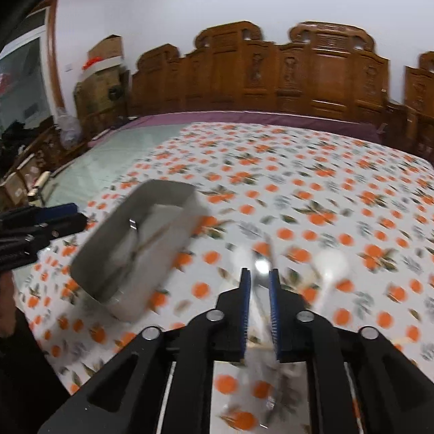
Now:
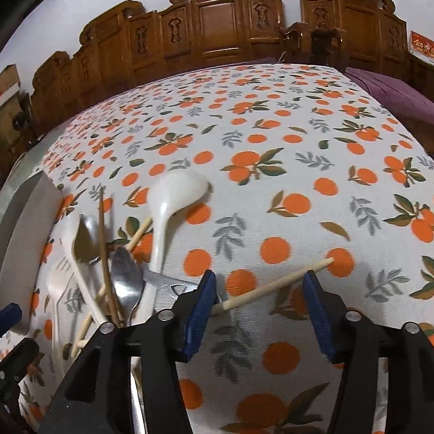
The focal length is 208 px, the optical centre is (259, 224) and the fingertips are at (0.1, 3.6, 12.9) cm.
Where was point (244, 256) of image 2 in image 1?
[369, 320]
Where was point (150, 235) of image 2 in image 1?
[313, 291]
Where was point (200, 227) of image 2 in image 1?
[346, 295]
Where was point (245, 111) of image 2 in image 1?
[370, 202]
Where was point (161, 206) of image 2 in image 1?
[328, 275]
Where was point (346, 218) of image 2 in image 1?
[421, 309]
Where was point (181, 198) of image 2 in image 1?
[340, 272]
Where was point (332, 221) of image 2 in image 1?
[414, 309]
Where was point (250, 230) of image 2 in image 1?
[374, 304]
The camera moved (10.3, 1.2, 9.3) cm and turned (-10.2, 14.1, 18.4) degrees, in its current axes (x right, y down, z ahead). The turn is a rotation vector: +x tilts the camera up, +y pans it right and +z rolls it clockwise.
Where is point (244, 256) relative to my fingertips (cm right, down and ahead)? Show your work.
Match in image 1: (369, 320)
Lens distortion: too large to triangulate
Depth by eye ≈ 14.0 cm
Right of the camera = (x − centre x) × depth / focal length = (244 − 259) × 14.0 / 208 = -1.0 cm
Down from the camera = (y − centre y) × depth / focal length = (256 − 224) × 14.0 / 208 = 2.2 cm
From the fingertips = (right, down, depth) − fingertips = (-1.0, 2.2, 14.0) − (0.1, 3.6, 12.9) = (-1.1, -1.4, 1.1) cm
If I closed now, would that point be between the fingertips? maybe
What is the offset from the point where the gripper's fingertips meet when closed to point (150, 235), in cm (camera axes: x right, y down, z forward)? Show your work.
Match in image 1: (313, 291)
Lens distortion: too large to triangulate
Depth by eye ≈ 15.2 cm
Right of the camera ≈ -8.8 cm
Down from the camera ≈ 0.9 cm
From the fingertips = (right, down, depth) − fingertips = (-8.8, 0.9, 15.2) − (0.1, 3.6, 12.9) = (-8.9, -2.7, 2.3) cm
If I closed now, would that point be between the fingertips? no
